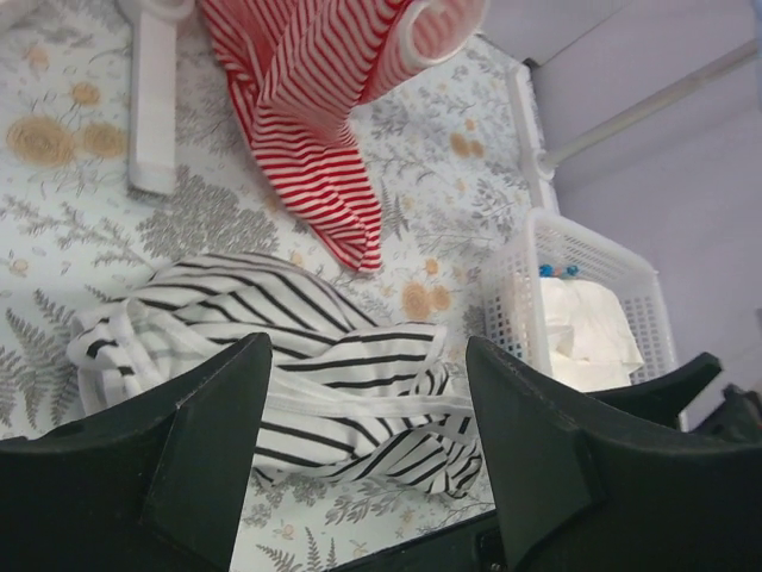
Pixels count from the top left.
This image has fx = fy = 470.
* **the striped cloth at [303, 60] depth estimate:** 0.315 m
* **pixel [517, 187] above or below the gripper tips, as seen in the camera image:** above
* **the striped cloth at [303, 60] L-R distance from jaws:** left by 0.047 m
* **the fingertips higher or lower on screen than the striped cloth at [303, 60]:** lower
